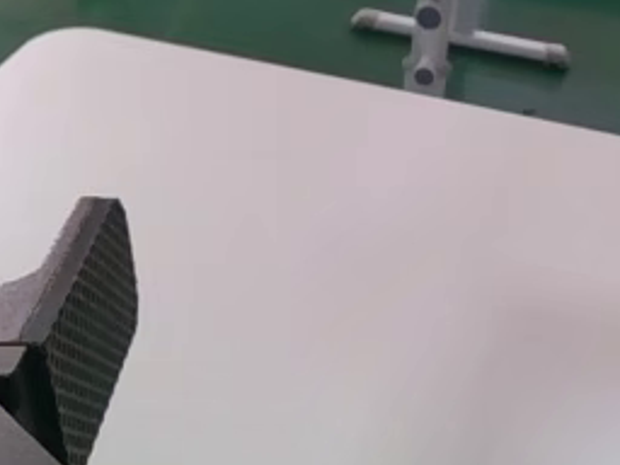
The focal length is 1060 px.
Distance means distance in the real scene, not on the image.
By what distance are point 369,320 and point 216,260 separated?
0.384ft

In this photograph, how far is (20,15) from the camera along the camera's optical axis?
2606mm

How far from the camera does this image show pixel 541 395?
0.637 metres

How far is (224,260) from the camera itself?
2.393ft

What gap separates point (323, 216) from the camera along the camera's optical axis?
2.525 ft

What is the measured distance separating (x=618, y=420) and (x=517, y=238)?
176 mm

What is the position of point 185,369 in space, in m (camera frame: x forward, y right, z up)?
(0.646, -0.073, -0.081)

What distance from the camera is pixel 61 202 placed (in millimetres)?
771

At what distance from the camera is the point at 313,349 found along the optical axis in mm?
662

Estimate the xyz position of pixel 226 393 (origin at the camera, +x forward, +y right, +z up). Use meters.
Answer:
(0.633, -0.047, -0.094)

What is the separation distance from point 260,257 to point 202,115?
19.1 centimetres

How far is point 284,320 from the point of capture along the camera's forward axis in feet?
2.237

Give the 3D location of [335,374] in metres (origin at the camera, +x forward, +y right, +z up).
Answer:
(0.647, 0.017, -0.085)

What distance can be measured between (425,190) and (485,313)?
0.143m

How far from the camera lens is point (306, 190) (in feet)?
2.618

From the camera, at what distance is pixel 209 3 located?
2701 mm

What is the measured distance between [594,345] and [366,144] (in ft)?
0.870
